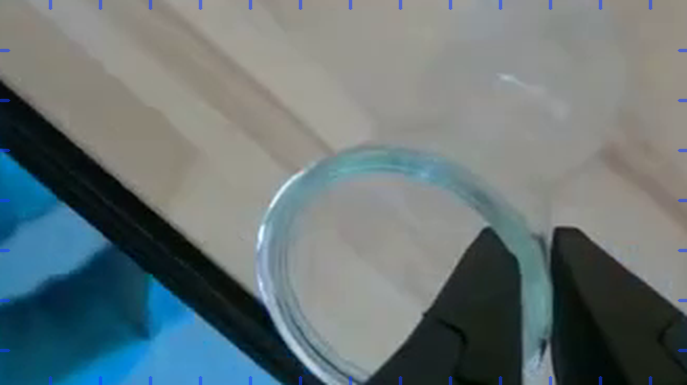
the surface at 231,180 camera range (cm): 32.4
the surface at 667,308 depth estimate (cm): 7.2
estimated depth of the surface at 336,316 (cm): 33.5
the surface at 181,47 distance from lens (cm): 30.4
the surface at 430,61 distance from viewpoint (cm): 26.3
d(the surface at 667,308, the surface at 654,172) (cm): 19.4
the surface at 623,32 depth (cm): 23.0
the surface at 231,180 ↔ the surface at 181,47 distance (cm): 6.3
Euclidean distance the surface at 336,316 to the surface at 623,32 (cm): 18.8
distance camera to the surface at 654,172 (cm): 24.7
